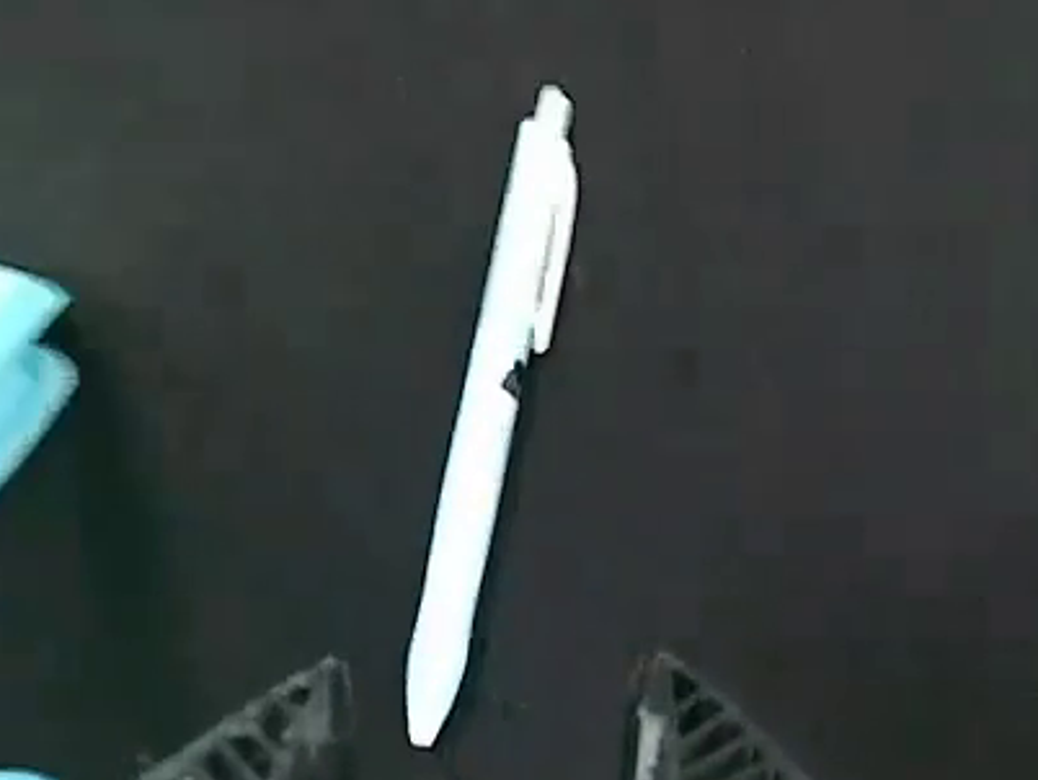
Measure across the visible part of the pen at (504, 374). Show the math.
Actual span ≈ 15.0 cm
Edge pixels: (425, 746), (564, 95)
Span in pixels = √((564 - 425)² + (746 - 95)²) = 666 px
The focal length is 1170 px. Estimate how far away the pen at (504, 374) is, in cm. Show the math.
Distance from the camera = focal length · actual span / span in pixels = 1170 · 15.0 / 666 = 26.4 cm
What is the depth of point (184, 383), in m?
0.25
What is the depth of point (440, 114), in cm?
26.8
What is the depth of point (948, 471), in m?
0.25
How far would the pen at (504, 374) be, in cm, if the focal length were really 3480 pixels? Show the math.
Distance from the camera = focal length · actual span / span in pixels = 3480 · 15.0 / 666 = 78.4 cm
